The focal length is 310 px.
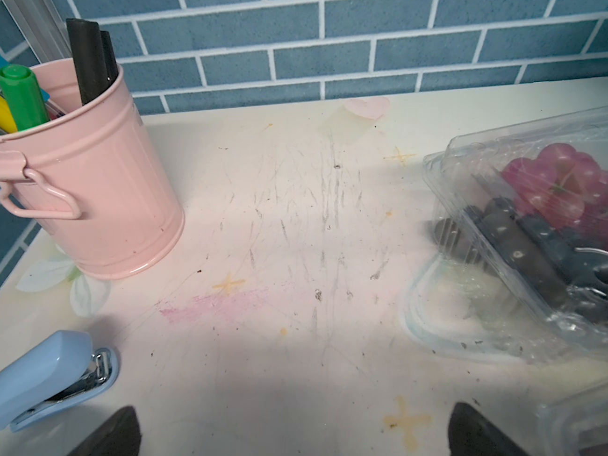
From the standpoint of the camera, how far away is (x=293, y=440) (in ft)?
0.526

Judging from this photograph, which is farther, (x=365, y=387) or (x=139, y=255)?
(x=139, y=255)

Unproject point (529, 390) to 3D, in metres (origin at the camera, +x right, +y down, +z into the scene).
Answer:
(0.118, 0.080, 0.168)

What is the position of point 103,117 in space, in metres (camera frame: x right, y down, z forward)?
(-0.115, -0.059, 0.176)

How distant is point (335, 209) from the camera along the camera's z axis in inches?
10.37

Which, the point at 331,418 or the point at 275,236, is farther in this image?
the point at 275,236

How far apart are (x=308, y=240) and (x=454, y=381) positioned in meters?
0.126

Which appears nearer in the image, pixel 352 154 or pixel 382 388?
pixel 382 388

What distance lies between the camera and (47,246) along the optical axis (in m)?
0.261

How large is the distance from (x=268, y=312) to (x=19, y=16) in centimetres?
40.0

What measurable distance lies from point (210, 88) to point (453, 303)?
373mm

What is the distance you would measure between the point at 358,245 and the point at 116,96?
182 mm

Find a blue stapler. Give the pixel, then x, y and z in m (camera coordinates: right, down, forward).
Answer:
(43, 376), at (-0.132, 0.070, 0.154)

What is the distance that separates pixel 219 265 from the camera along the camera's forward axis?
0.234 m

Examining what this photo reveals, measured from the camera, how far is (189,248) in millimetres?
246

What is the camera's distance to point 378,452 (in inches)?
6.10

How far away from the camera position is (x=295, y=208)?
26.6cm

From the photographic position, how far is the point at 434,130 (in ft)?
1.090
